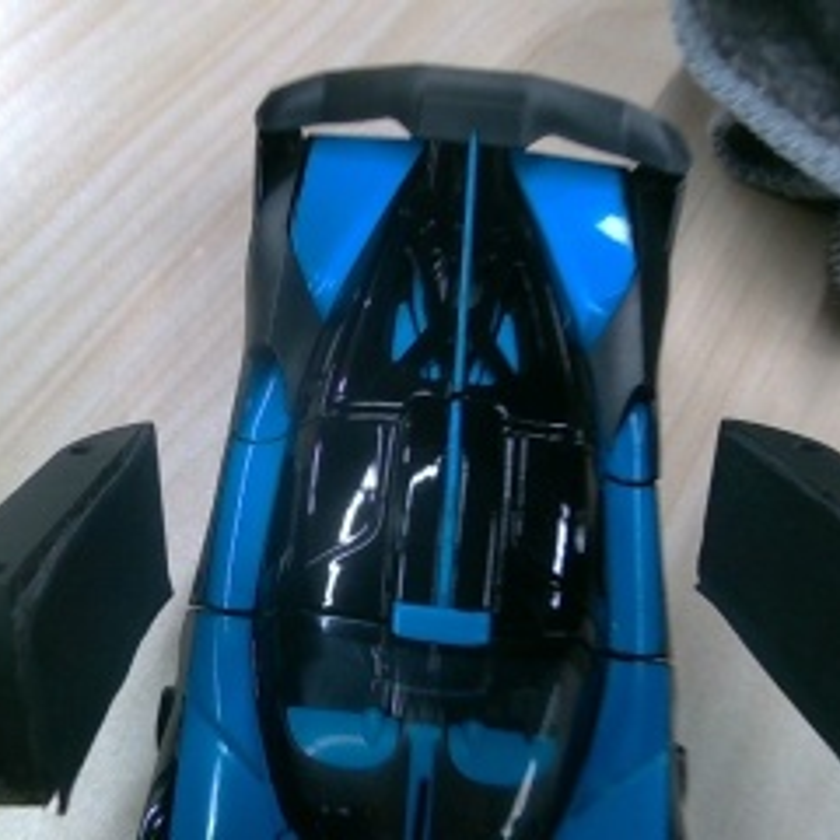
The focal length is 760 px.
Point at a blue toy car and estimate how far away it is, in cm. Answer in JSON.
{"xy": [418, 694], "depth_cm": 9.5}
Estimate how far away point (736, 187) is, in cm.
15.9
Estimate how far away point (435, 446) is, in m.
0.10
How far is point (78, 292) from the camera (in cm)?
14.5
